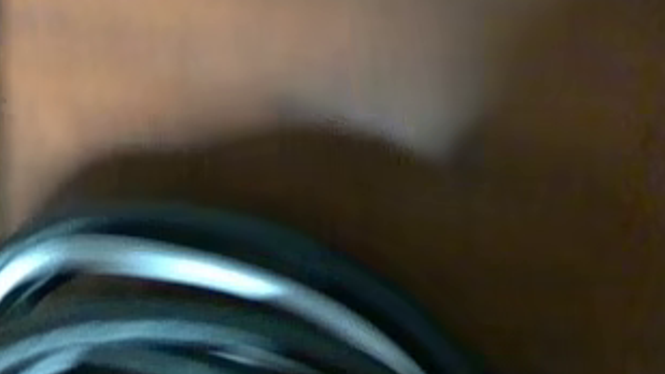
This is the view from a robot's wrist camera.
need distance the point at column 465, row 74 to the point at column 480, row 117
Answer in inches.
0.2 inches.
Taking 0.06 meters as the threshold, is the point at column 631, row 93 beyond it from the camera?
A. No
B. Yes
B
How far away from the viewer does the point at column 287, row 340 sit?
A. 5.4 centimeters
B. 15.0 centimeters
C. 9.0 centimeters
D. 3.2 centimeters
C
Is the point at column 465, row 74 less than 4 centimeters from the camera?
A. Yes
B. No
B
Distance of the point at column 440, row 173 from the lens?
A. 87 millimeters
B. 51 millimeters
A
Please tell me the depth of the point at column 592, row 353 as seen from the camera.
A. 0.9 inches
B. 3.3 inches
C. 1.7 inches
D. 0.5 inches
B
